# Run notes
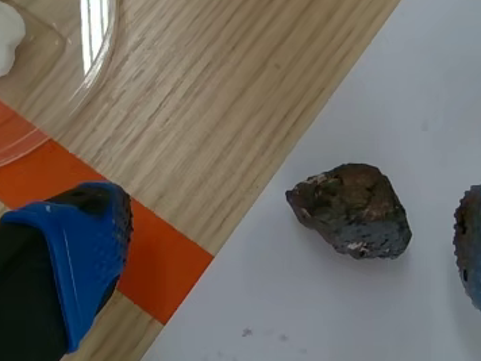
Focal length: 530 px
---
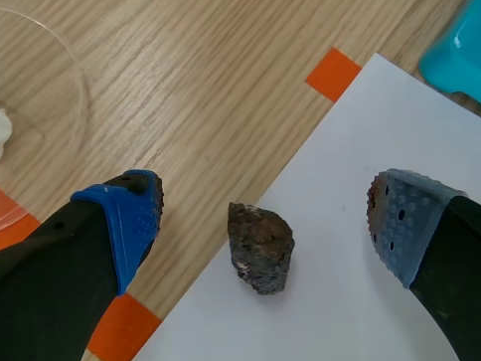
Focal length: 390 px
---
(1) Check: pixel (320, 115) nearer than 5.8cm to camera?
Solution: No
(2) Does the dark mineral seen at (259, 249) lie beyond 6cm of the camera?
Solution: Yes
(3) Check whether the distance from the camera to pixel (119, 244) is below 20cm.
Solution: Yes
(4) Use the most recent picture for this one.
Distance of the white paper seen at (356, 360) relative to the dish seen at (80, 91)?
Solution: 13.0cm
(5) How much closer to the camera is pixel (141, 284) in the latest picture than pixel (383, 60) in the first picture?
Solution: 2.0cm
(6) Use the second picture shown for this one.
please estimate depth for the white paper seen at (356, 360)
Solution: 11.9cm
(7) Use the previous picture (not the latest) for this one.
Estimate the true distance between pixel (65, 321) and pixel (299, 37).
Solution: 9.3cm
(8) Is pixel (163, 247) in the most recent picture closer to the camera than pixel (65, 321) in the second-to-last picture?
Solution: No
